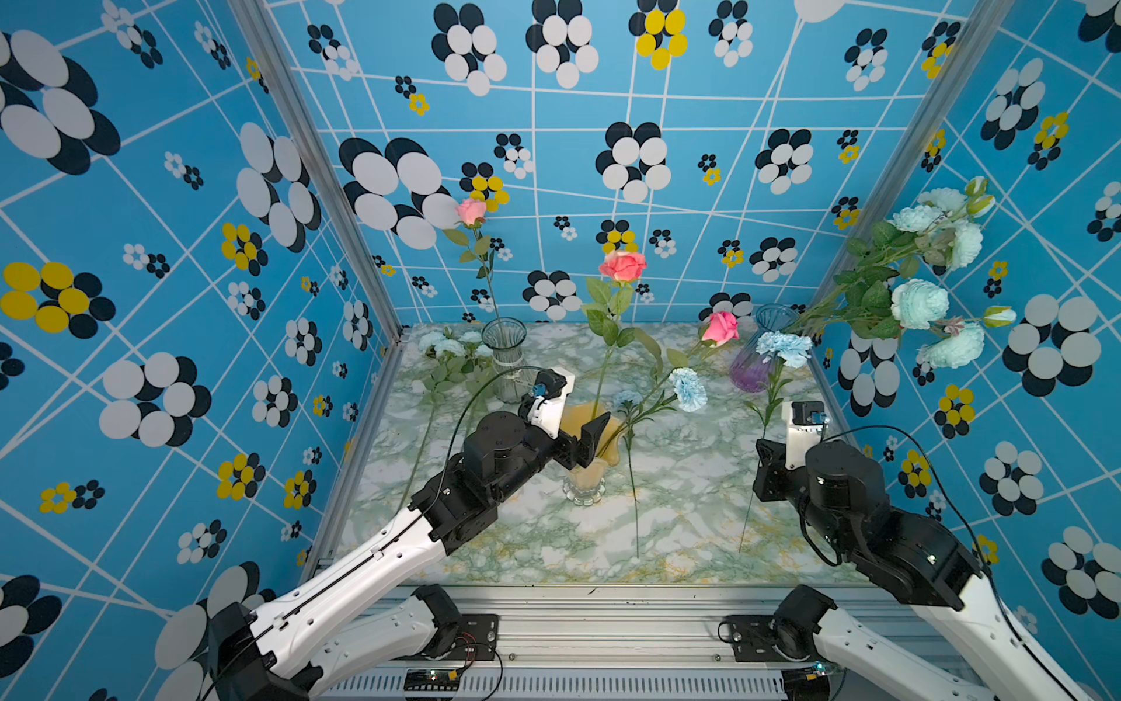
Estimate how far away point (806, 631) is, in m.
0.633
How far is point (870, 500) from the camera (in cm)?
45.1
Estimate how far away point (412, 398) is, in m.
1.076
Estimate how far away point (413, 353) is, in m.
1.180
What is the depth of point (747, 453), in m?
0.982
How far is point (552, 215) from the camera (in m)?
1.008
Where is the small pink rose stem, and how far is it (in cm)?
(720, 329), 63.0 cm
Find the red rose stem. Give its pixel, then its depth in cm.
(619, 269), 73.7 cm
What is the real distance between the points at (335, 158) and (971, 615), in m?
1.204
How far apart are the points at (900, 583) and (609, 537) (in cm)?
52.2
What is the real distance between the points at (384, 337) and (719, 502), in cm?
98.8
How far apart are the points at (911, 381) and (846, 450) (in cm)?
56.8
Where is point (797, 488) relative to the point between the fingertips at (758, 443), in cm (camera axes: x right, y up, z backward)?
-0.5, -3.6, 12.7
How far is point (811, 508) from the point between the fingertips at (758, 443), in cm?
16.4
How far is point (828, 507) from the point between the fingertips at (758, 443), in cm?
20.3
